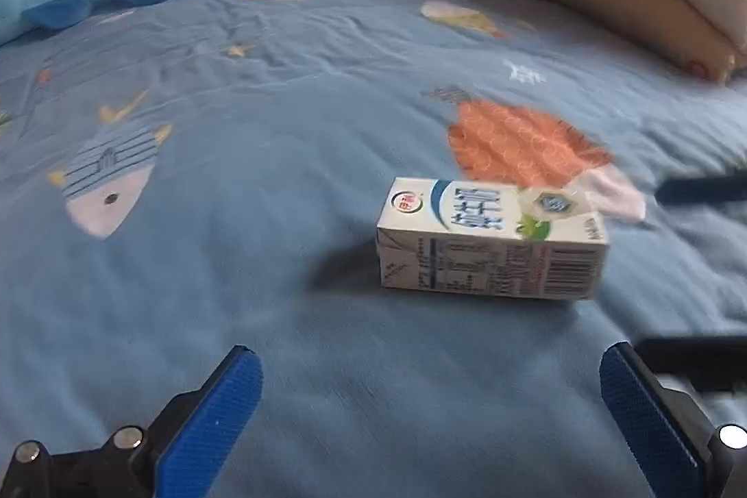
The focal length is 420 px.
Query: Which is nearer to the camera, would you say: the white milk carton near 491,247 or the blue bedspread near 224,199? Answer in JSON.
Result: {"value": "white milk carton"}
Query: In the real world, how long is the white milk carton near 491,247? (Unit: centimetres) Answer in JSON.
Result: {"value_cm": 11.0}
